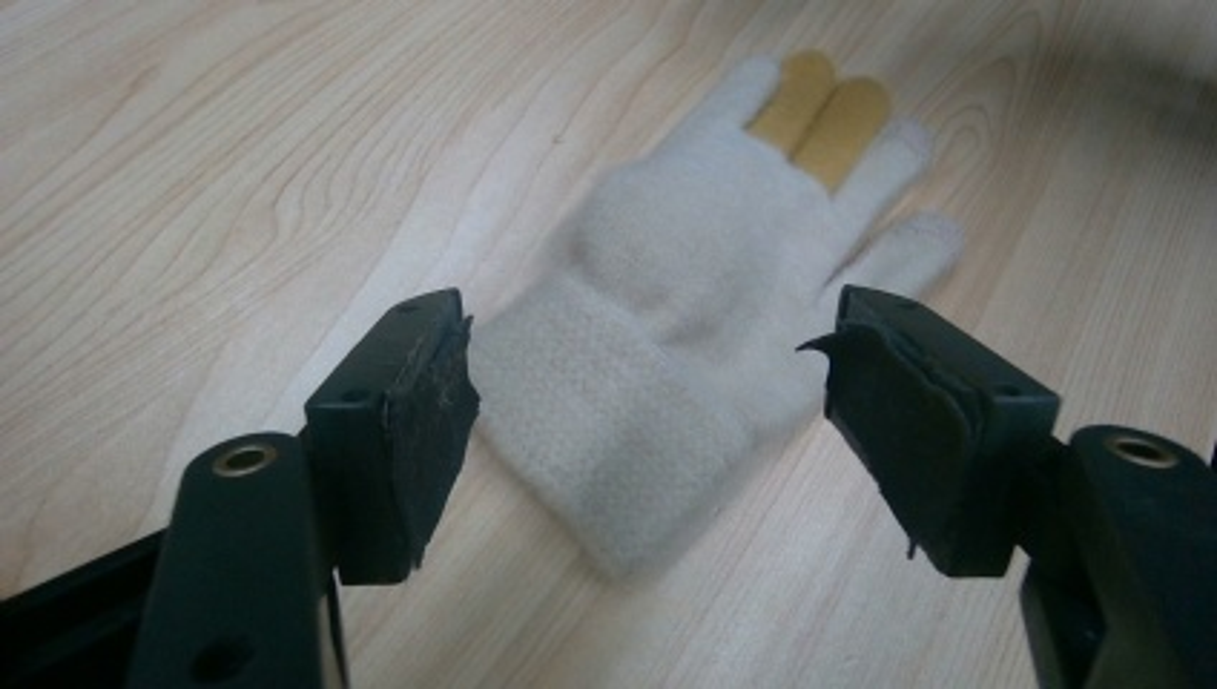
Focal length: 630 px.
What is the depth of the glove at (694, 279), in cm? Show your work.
True size ≈ 9.0 cm
Endpoints: (601, 184), (816, 404)
Apparent size = √((816 − 601)² + (404 − 184)²) = 308 px
Depth = focal length × true size / apparent size = 630 × 9.0 / 308 = 18.4 cm
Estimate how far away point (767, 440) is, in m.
0.177
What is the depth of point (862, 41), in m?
0.259
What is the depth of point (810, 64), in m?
0.237
